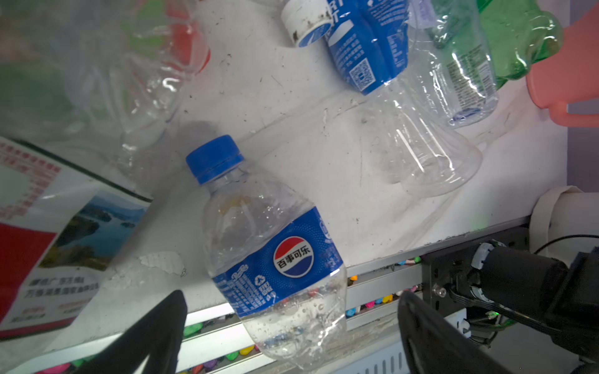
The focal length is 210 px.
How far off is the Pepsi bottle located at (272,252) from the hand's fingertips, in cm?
around 4.5 cm
